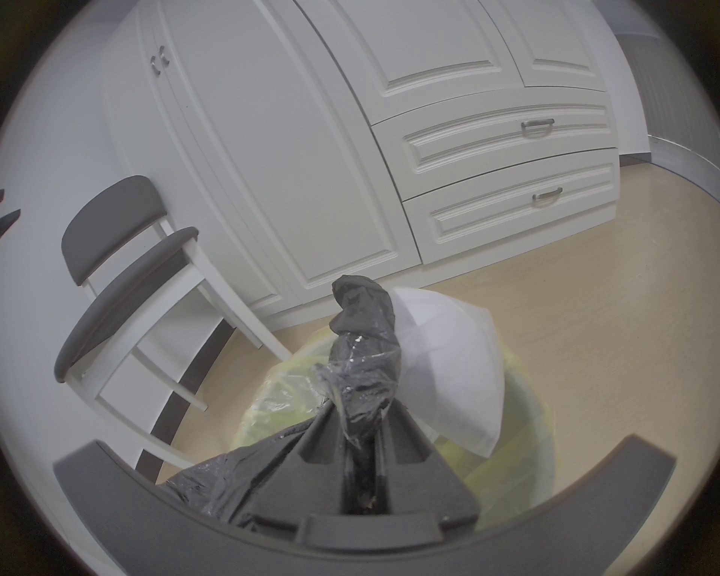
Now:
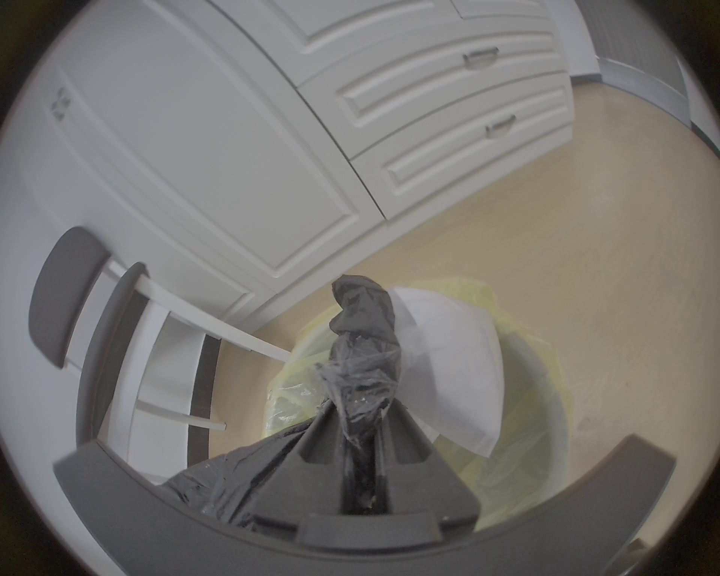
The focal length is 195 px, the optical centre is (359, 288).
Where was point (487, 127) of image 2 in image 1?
[534, 196]
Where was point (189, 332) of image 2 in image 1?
[208, 311]
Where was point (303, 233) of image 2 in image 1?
[344, 256]
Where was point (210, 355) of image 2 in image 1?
[218, 340]
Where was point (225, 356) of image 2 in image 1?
[232, 346]
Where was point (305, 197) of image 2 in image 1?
[355, 224]
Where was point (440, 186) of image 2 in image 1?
[480, 244]
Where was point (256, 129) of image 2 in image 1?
[329, 153]
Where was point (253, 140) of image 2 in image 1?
[324, 161]
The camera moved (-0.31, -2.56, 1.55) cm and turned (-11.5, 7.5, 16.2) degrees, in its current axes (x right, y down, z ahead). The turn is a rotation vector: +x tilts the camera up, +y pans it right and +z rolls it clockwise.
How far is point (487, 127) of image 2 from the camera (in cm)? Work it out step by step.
In image 1: (534, 196)
Lens distortion: too large to triangulate
Estimated depth ≈ 34.3 cm
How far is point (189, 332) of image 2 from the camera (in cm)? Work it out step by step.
In image 1: (208, 311)
Lens distortion: too large to triangulate
Estimated depth ≈ 72.9 cm
